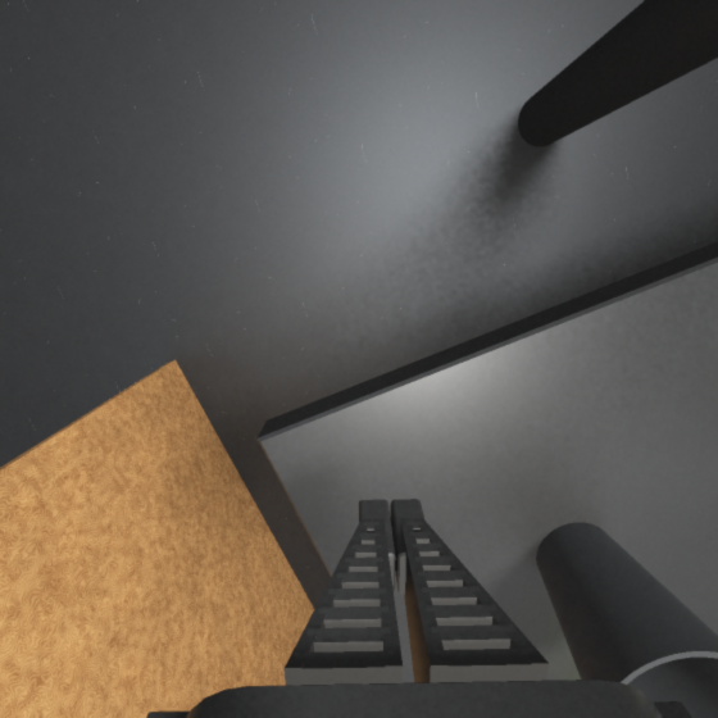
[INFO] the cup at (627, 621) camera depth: 18.9 cm
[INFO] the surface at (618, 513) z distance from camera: 26.0 cm
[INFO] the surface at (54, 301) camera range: 86.4 cm
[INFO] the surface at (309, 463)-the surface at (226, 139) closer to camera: the surface at (309, 463)
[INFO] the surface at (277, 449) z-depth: 24.9 cm
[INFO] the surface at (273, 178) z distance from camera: 79.9 cm
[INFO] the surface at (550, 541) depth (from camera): 25.8 cm
